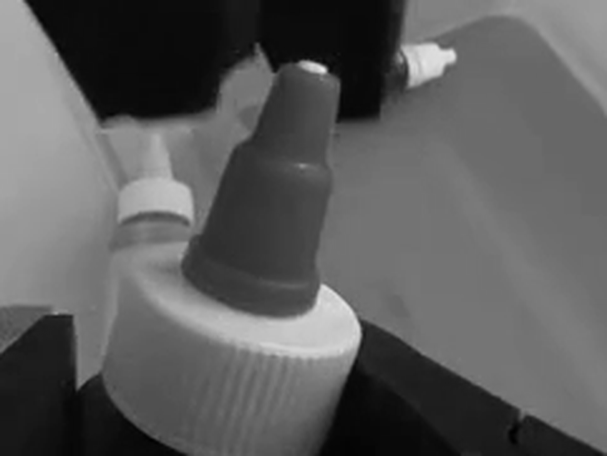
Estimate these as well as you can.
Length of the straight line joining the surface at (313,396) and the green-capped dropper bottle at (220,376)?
11mm
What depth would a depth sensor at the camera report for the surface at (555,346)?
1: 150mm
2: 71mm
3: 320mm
3
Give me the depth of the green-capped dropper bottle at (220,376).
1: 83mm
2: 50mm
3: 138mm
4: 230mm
1
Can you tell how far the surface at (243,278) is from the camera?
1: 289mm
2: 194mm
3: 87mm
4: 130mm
3
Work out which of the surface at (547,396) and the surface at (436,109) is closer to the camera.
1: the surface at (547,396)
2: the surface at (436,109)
1
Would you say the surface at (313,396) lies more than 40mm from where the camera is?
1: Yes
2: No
1
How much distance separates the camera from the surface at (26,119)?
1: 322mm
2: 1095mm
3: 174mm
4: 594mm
1
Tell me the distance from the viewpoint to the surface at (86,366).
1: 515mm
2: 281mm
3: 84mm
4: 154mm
2
